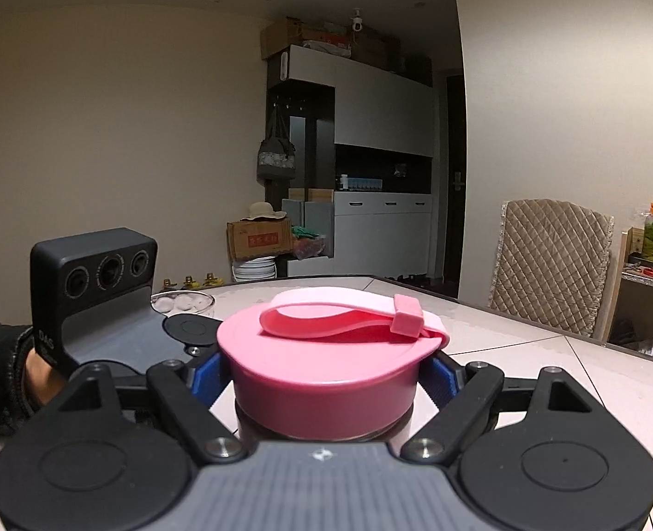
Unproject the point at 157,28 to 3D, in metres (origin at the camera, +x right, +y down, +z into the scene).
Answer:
(-1.153, -1.625, 1.728)

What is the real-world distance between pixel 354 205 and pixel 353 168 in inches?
14.82

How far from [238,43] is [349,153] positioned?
4.009 ft

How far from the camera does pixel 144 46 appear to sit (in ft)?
5.645

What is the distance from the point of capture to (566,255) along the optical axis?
2.956 ft

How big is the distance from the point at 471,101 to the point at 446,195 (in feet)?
6.104

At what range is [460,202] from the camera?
2939 mm

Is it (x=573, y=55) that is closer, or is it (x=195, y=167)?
(x=573, y=55)

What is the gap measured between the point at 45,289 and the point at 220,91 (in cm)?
240.0

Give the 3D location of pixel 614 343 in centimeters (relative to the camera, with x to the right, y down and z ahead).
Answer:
(81.8, 22.0, 70.2)

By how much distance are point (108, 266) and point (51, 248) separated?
0.129 ft

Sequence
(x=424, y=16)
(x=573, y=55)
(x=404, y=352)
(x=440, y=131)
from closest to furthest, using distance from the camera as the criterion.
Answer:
1. (x=404, y=352)
2. (x=573, y=55)
3. (x=424, y=16)
4. (x=440, y=131)

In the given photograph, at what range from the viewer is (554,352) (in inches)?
15.02

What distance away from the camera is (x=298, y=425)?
10.6cm

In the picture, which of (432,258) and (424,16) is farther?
(432,258)

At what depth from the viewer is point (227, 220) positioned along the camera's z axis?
2342 mm

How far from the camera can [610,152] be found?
820 mm

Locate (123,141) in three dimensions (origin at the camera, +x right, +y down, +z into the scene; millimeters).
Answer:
(-1293, -797, 1822)

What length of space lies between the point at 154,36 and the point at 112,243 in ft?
7.955

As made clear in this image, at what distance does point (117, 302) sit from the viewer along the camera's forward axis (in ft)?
0.600

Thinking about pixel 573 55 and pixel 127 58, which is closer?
pixel 573 55

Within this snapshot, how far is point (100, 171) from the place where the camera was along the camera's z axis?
5.842 feet

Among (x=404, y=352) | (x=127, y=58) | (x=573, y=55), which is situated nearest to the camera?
(x=404, y=352)
